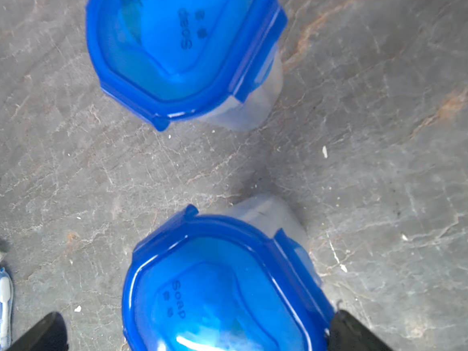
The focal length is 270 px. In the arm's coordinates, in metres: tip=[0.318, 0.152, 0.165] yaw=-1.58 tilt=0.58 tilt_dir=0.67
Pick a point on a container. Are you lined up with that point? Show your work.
Container: at (228, 311)
Going straight down, the gripper lands at: (210, 310)
Error right in the picture: about 0.007 m
Error up in the picture: about 0.001 m
Picture right, in the arm's axes = (cos(yaw), sin(yaw)) = (cos(-1.58), sin(-1.58)) = (-0.009, -1.000)
Picture up, in the arm's axes = (-sin(yaw), cos(yaw)) = (1.000, -0.009)
Move = error right * picture right + error up * picture up = 0.007 * (-0.009, -1.000) + 0.001 * (1.000, -0.009) = (0.001, -0.007) m
Target = tip + move = (0.318, 0.152) + (0.001, -0.007) = (0.319, 0.145) m
Length of the move = sqrt(0.001^2 + (-0.007)^2) = 0.007 m
Lined up (within 0.02 m)? 0.007 < 0.02, so yes
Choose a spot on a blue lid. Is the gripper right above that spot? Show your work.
Blue lid: at (187, 18)
Going straight down, the gripper lands at: (210, 310)
Error right in the picture: about -0.010 m
Error up in the picture: about 0.107 m
Picture right, in the arm's axes = (cos(yaw), sin(yaw)) = (cos(-1.58), sin(-1.58)) = (-0.009, -1.000)
Picture up, in the arm's axes = (-sin(yaw), cos(yaw)) = (1.000, -0.009)
Move = error right * picture right + error up * picture up = -0.010 * (-0.009, -1.000) + 0.107 * (1.000, -0.009) = (0.107, 0.009) m
Target = tip + move = (0.318, 0.152) + (0.107, 0.009) = (0.425, 0.161) m
Length of the move = sqrt(0.107^2 + 0.009^2) = 0.107 m
Lined up (within 0.02 m)? 0.107 >= 0.02, so no
